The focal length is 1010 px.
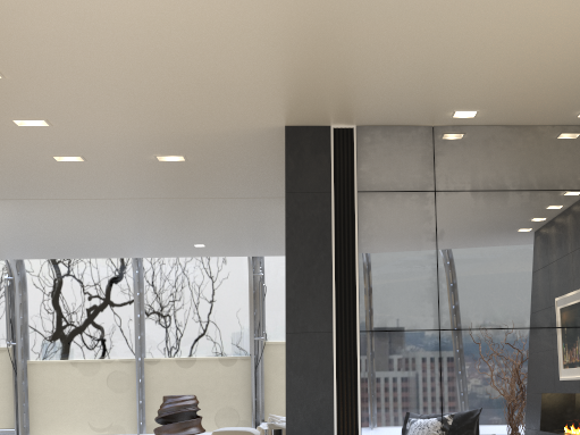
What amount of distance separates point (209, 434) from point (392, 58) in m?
9.58

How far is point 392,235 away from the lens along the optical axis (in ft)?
20.7

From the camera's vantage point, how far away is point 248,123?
6385 mm

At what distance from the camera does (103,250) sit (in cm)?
1201

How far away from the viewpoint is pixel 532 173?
6352 mm

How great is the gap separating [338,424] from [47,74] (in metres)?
2.63

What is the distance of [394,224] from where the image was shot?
6.32 meters

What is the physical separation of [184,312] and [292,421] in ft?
26.1

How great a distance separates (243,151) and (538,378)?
257 cm

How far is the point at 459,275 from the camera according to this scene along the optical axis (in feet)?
20.5

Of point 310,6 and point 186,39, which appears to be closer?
point 310,6

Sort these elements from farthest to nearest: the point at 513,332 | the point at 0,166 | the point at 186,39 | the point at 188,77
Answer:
the point at 0,166 > the point at 513,332 > the point at 188,77 > the point at 186,39

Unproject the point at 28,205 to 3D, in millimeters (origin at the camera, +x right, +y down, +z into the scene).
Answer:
(-2272, -114, 9135)

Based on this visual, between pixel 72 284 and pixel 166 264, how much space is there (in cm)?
129

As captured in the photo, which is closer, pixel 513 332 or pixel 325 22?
pixel 325 22

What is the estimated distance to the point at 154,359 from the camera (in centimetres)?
1396

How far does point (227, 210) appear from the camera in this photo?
31.1 ft

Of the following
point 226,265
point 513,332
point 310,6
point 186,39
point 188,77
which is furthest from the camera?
point 226,265

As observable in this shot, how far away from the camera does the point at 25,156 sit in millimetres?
7286

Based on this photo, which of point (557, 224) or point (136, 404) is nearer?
point (557, 224)

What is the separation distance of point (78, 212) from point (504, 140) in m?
4.59

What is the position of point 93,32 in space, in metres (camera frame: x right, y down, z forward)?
(-0.91, -0.86, 4.80)

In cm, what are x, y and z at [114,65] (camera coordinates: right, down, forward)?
(-90, -78, 527)
